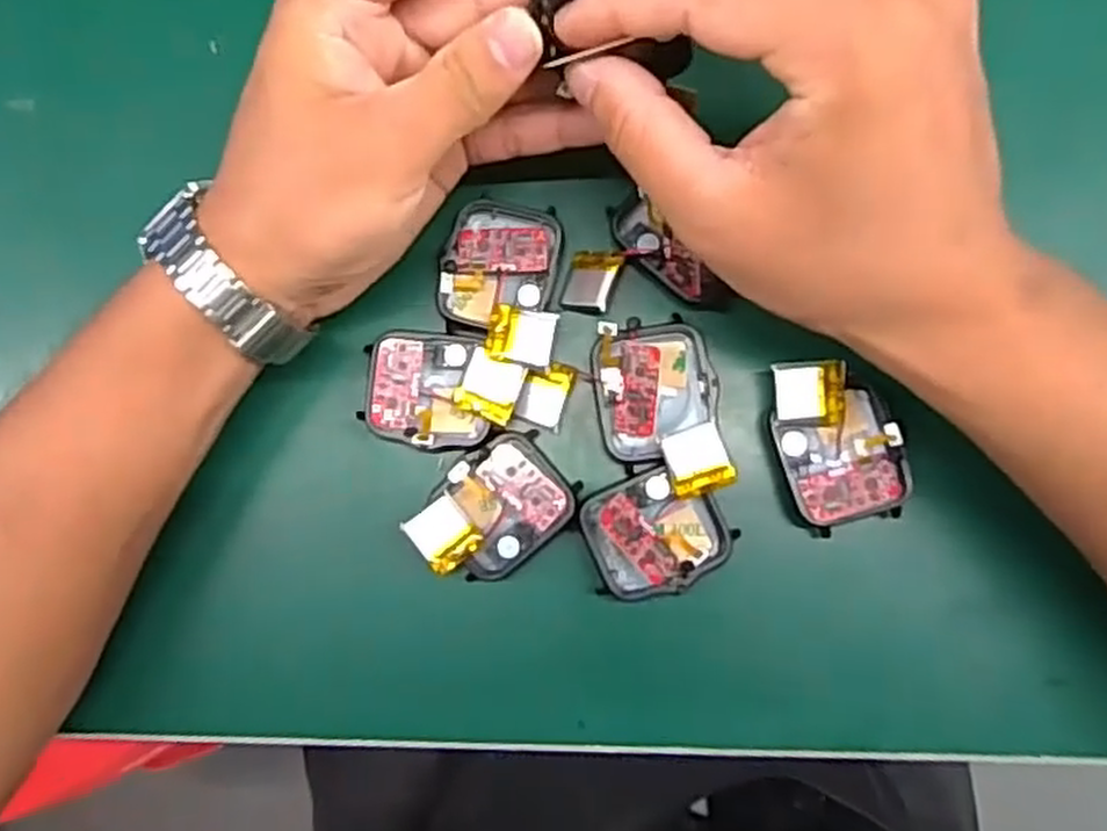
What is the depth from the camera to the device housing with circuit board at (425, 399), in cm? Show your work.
Opposite edges: (364, 422), (489, 423)
Actual span across the view: about 4.2 cm
Apparent span = sqrt((489 - 364)^2 + (423 - 422)^2) = 125 px
Focal length: about 890 px
Depth = focal length * actual span / apparent span = 890 * 4.2 / 125 = 29.9 cm
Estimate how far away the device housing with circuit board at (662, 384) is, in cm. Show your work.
Opposite edges: (654, 324), (654, 461)
Actual span across the view: about 4.4 cm
Apparent span = 461 - 324 = 137 px
Depth = focal length * actual span / apparent span = 890 * 4.4 / 137 = 28.6 cm
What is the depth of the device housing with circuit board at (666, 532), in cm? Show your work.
Opposite edges: (595, 564), (715, 504)
Actual span across the view: about 4.4 cm
Apparent span = sqrt((715 - 595)^2 + (564 - 504)^2) = 134 px
Depth = focal length * actual span / apparent span = 890 * 4.4 / 134 = 29.2 cm
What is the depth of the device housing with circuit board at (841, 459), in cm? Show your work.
Opposite edges: (825, 360), (825, 537)
Actual span across the view: about 5.7 cm
Apparent span = 537 - 360 = 177 px
Depth = focal length * actual span / apparent span = 890 * 5.7 / 177 = 28.7 cm
